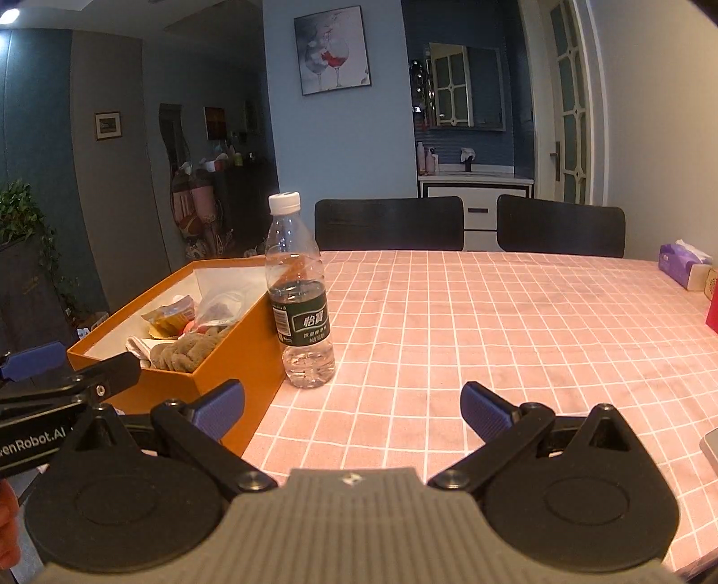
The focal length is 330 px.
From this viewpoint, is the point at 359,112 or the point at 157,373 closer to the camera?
the point at 157,373

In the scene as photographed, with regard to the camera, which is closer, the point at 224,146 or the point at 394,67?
the point at 394,67

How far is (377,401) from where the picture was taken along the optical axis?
368 mm

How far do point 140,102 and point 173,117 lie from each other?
460mm

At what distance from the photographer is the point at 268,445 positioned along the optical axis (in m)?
0.315

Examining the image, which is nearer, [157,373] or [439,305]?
[157,373]

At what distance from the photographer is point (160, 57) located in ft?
6.474

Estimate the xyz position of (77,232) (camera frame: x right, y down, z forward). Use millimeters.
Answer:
(-1809, -456, 1594)

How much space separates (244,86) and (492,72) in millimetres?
2986

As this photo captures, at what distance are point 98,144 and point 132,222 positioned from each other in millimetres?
691

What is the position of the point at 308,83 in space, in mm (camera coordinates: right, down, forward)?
(-289, -1360, 1762)

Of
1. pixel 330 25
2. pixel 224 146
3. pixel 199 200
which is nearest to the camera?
pixel 330 25

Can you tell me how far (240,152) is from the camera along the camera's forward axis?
3.438m

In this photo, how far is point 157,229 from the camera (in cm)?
240.1

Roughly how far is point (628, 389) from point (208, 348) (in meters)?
0.498

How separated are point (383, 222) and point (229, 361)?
0.678 metres

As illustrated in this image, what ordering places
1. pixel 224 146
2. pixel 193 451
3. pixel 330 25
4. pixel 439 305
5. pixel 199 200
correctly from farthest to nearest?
pixel 224 146
pixel 199 200
pixel 330 25
pixel 439 305
pixel 193 451

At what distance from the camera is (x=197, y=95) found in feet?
8.577

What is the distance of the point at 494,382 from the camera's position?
1.219ft

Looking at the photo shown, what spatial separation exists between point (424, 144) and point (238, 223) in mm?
1884

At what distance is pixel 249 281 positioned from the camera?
51.6 centimetres

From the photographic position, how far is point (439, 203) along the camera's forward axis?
84.6 centimetres

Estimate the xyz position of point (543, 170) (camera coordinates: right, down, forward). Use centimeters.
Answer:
(117.0, -81.3, 173.2)
